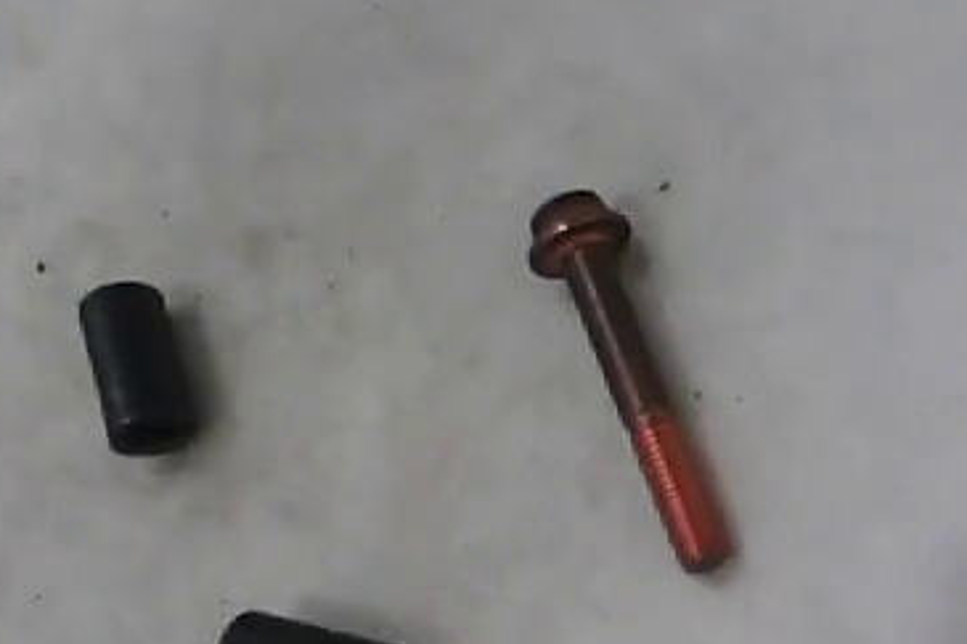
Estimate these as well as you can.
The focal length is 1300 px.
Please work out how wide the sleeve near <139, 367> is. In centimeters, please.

1.7 cm

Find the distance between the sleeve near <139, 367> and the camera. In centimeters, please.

Looks like 24.2 cm.

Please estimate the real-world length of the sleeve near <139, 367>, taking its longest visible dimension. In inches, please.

I'd guess 1.3 in.

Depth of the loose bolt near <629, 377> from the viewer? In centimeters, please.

Approximately 21.9 cm.

